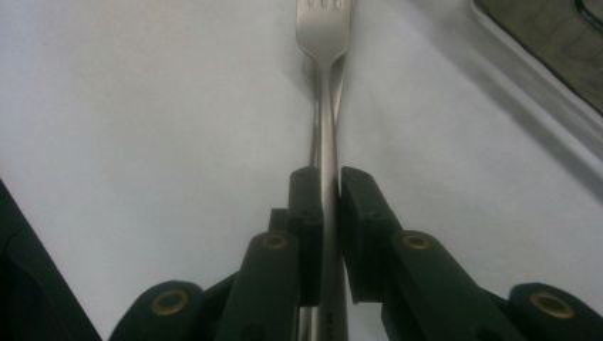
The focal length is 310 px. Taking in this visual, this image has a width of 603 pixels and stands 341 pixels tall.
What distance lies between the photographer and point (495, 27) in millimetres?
144

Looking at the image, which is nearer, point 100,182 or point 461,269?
point 461,269

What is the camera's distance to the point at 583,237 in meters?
0.129

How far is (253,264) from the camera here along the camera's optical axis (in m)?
0.062

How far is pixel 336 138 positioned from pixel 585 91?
0.345 feet

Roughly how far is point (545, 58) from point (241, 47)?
0.142m

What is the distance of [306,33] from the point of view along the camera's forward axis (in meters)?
0.142

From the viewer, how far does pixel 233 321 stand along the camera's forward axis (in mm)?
48

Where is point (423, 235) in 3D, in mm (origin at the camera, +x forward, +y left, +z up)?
(71, -28, -15)

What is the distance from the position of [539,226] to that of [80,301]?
0.221 m

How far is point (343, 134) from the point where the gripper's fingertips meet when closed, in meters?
0.045

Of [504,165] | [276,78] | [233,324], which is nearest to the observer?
[233,324]

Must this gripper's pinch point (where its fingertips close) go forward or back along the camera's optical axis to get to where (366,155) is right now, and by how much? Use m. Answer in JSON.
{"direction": "forward", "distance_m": 0.034}

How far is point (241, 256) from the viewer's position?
5.85 inches

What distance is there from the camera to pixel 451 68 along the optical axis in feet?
0.476

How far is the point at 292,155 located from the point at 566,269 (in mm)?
127

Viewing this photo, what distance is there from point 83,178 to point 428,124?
0.180 meters

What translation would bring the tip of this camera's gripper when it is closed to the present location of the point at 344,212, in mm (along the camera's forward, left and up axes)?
(-23, -4, -6)

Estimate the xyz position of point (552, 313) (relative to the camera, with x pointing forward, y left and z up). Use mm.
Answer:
(51, -42, -24)

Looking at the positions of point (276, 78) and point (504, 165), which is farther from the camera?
point (276, 78)

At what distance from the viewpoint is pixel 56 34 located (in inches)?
7.07

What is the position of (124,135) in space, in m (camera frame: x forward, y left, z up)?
(0.165, 0.095, 0.019)

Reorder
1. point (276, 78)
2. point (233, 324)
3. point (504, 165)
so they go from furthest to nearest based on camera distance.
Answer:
point (276, 78) → point (504, 165) → point (233, 324)

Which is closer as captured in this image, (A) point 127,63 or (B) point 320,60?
(B) point 320,60

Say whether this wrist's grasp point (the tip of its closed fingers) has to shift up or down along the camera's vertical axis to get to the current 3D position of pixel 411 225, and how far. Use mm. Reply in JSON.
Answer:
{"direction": "down", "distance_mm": 18}

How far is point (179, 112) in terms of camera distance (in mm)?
162
